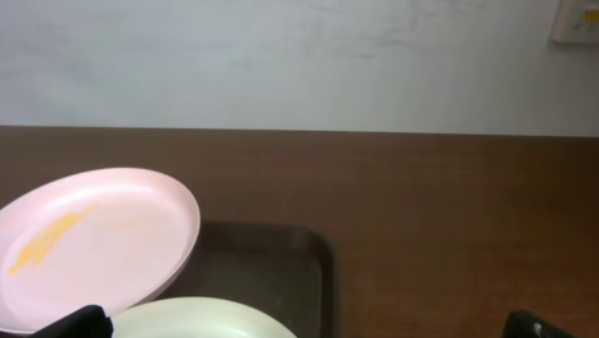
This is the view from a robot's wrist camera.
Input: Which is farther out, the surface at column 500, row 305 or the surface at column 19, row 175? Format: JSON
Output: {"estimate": "surface at column 19, row 175"}
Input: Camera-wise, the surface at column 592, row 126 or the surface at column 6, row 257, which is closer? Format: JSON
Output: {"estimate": "surface at column 6, row 257"}
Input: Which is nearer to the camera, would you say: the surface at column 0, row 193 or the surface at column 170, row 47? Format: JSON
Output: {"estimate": "surface at column 0, row 193"}
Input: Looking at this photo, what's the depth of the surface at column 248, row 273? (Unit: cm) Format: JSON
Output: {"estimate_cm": 35.2}
